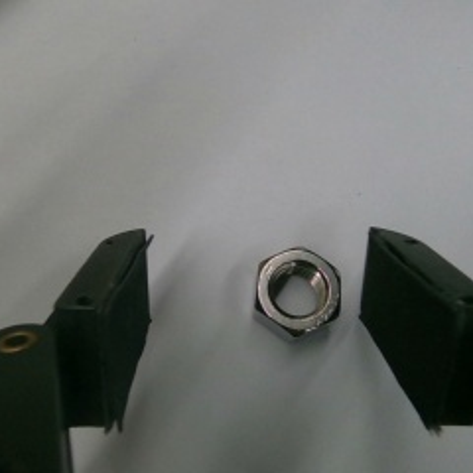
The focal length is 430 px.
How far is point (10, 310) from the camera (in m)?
0.116
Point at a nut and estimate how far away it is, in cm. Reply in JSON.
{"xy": [294, 263], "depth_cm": 11.4}
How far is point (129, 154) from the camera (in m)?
0.134
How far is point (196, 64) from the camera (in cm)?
14.7
